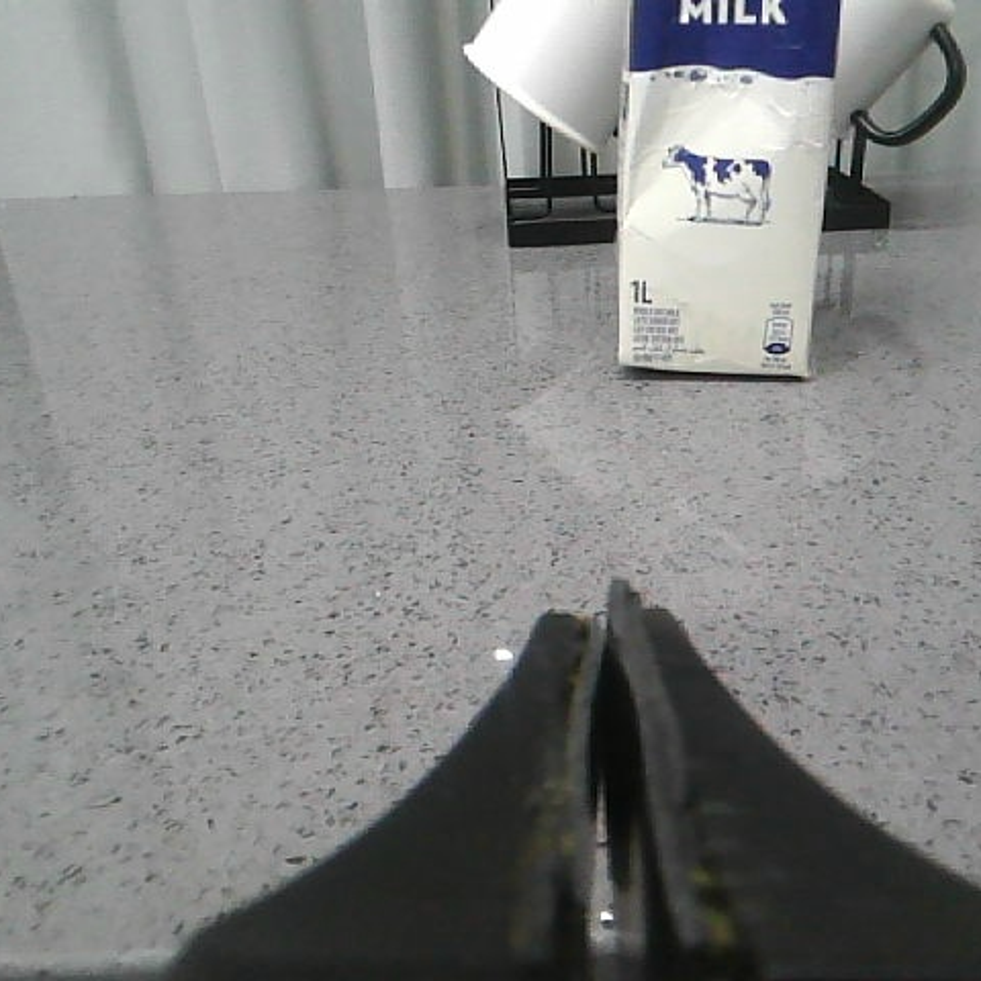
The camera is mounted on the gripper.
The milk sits 27.5 centimeters from the gripper's fingertips.
